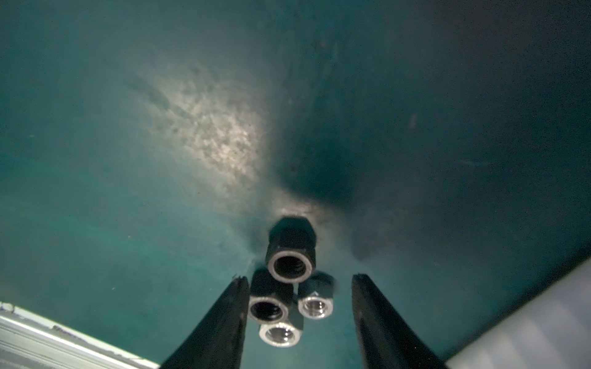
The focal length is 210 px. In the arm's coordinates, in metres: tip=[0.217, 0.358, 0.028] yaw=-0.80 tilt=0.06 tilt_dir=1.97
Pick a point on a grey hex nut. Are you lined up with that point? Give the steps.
Grey hex nut: at (290, 258)
Where the gripper would land: (297, 269)
Offset right in the picture ≈ -0.003 m
Offset up in the picture ≈ 0.014 m
Picture right, in the arm's axes = (cos(yaw), sin(yaw)) = (cos(-0.80), sin(-0.80)) = (0.697, -0.717)
Picture up, in the arm's axes = (-sin(yaw), cos(yaw)) = (0.717, 0.697)
Move = offset right × picture right + offset up × picture up = -0.003 × (0.697, -0.717) + 0.014 × (0.717, 0.697) = (0.008, 0.012) m
Goal = tip + move = (0.217, 0.358) + (0.008, 0.012) = (0.225, 0.370) m
Distance to move = √(0.008² + 0.012²) = 0.014 m
Lined up (within 0.02 m)? 0.014 < 0.02, so yes
